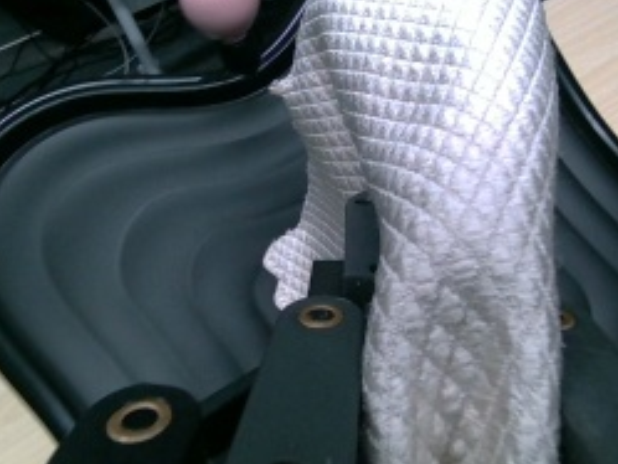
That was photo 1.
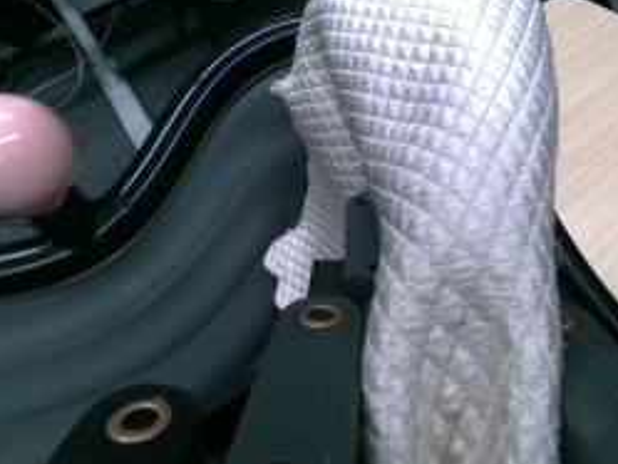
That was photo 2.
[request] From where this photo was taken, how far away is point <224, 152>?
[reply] 7.4 inches
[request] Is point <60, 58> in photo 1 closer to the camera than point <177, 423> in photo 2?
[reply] No
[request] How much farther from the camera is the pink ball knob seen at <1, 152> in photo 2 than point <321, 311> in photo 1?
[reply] 2.2 inches
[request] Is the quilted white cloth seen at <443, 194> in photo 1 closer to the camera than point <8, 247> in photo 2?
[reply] Yes
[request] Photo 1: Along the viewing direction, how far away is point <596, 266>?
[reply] 9.3 inches
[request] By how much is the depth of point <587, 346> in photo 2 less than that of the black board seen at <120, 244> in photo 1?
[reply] 6.3 inches
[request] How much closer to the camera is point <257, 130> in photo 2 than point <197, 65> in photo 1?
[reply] 62.8 inches
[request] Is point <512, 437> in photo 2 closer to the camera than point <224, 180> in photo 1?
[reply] Yes
